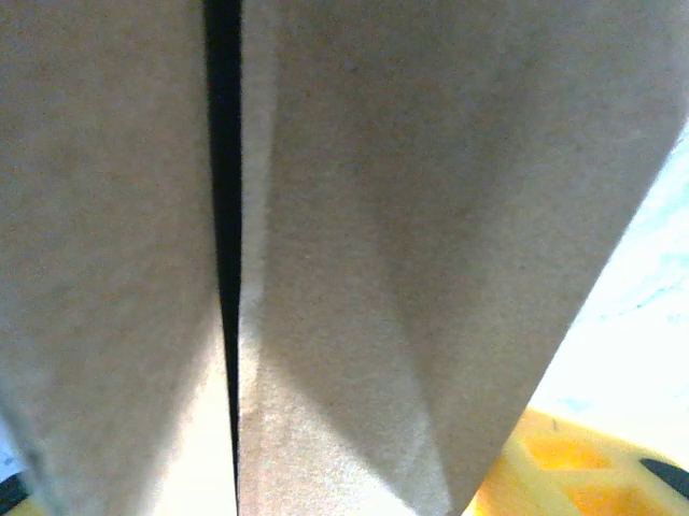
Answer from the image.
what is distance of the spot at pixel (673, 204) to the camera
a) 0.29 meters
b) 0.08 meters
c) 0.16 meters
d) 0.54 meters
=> c)
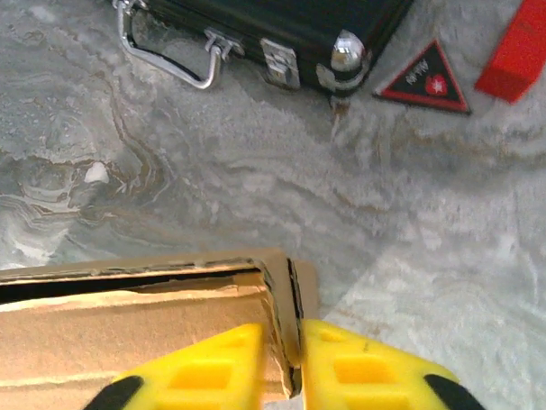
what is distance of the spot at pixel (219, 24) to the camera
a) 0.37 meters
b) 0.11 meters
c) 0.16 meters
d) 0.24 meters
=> d)
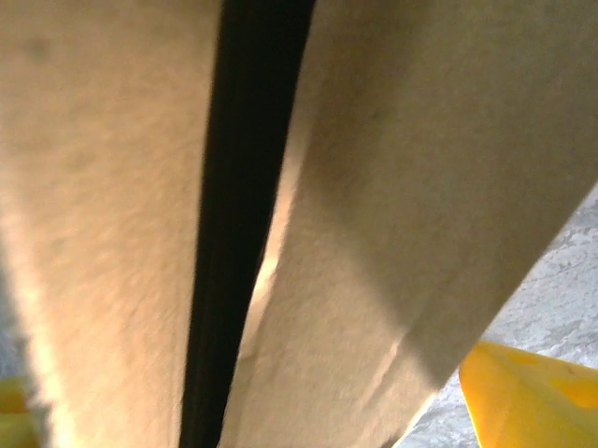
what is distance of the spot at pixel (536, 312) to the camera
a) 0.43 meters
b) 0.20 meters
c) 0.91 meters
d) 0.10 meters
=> b)
